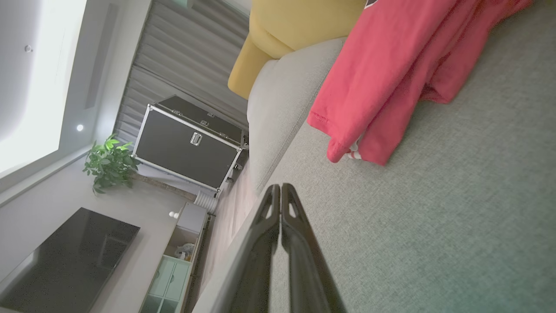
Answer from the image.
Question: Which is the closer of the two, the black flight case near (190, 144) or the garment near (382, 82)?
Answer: The garment is in front.

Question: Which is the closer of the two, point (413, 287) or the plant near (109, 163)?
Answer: Point (413, 287) is in front.

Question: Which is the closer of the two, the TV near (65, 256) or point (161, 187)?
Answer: The TV near (65, 256) is in front.

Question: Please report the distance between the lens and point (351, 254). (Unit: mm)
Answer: Estimated at 178 millimetres.

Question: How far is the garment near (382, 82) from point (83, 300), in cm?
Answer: They're about 267.3 centimetres apart.

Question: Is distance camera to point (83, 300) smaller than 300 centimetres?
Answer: Yep.

